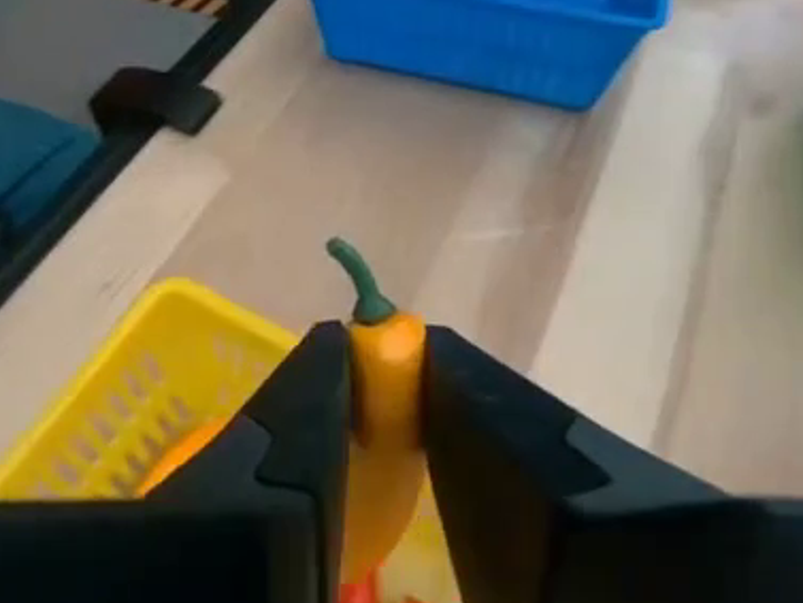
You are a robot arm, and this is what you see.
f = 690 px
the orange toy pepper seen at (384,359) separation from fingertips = 0.5 inches
